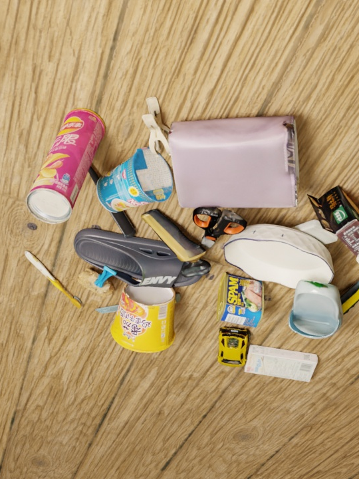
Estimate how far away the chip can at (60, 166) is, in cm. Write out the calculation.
Opposite edges: (89, 109), (42, 221)
True size across the view ≈ 19.1 cm
Size in pixels = √((89 − 42)² + (221 − 109)²) = 121 px
Focal length ≈ 610 px
Distance from the camera = focal length × true size / size in pixels = 610 × 19.1 / 121 = 96.3 cm
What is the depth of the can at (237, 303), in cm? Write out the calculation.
Opposite edges: (245, 277), (236, 324)
True size across the view ≈ 9.7 cm
Size in pixels = √((245 − 236)² + (324 − 277)²) = 48 px
Distance from the camera = focal length × true size / size in pixels = 610 × 9.7 / 48 = 123.3 cm
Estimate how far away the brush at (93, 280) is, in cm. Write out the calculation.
Opposite edges: (78, 275), (113, 275)
True size across the view ≈ 6.9 cm
Size in pixels = 113 − 78 = 35 px
Distance from the camera = focal length × true size / size in pixels = 610 × 6.9 / 35 = 120.3 cm
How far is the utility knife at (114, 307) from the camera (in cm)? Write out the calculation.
Opposite edges: (98, 312), (181, 297)
True size across the view ≈ 18.6 cm
Size in pixels = √((181 − 98)² + (312 − 297)²) = 84 px
Distance from the camera = focal length × true size / size in pixels = 610 × 18.6 / 84 = 135.1 cm
